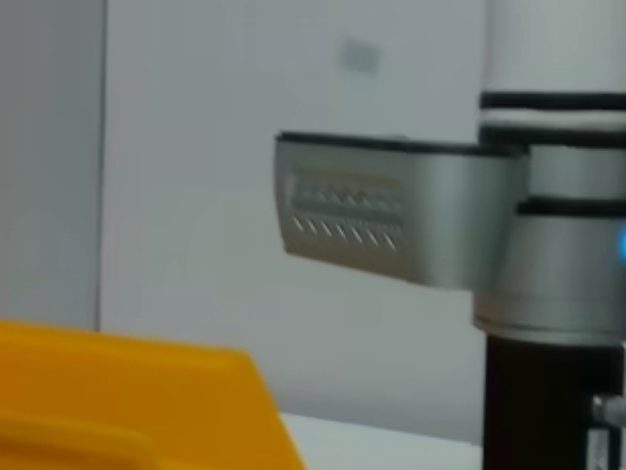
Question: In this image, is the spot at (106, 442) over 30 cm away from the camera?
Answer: yes

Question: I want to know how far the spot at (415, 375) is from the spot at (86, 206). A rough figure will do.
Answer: ~28 cm

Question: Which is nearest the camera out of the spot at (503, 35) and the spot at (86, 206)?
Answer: the spot at (503, 35)

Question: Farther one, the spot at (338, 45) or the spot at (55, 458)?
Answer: the spot at (338, 45)

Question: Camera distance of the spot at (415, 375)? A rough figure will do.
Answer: ~92 cm

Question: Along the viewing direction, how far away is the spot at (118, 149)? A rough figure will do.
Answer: ~94 cm

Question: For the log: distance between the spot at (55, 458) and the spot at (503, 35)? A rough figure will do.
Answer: ~24 cm

